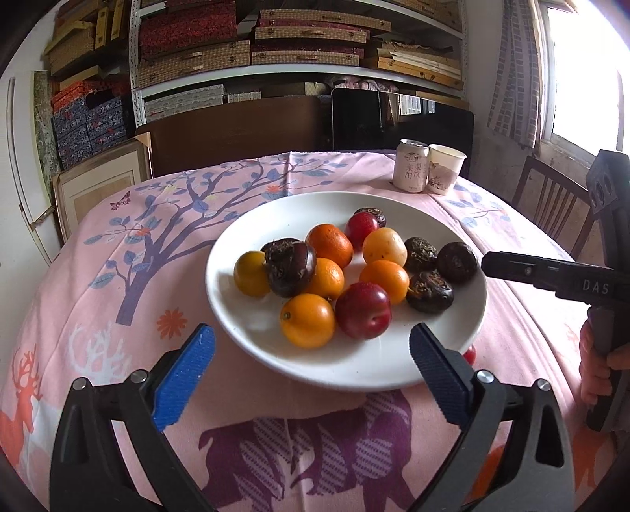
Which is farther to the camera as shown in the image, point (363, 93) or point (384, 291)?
point (363, 93)

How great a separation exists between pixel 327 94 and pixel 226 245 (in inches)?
43.40

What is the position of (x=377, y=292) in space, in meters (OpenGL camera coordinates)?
(0.044, -0.022, -0.156)

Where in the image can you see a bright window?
(587, 71)

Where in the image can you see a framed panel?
(102, 185)

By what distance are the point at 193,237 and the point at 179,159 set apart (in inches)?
35.46

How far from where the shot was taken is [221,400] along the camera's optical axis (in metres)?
0.138

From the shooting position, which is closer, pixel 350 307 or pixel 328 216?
pixel 350 307

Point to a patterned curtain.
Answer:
(512,71)

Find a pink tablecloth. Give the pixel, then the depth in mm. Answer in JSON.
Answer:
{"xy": [252, 185], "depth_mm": 409}

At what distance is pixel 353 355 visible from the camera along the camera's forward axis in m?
0.158

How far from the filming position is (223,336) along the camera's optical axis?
17.9 cm

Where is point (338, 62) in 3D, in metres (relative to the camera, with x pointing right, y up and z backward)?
(0.127, 0.950, -0.881)

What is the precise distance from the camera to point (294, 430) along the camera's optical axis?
0.409 ft

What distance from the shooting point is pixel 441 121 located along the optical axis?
1066mm

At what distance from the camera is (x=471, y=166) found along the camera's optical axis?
50.42 inches

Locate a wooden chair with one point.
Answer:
(551, 205)

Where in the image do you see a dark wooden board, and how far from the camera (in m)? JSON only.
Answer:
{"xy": [236, 130], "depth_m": 0.950}

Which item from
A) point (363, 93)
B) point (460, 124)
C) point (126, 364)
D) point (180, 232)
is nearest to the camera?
point (126, 364)

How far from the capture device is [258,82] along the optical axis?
3.155 ft

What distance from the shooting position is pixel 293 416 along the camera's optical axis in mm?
133

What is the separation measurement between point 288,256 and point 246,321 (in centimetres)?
5.9

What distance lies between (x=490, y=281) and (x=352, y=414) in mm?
215
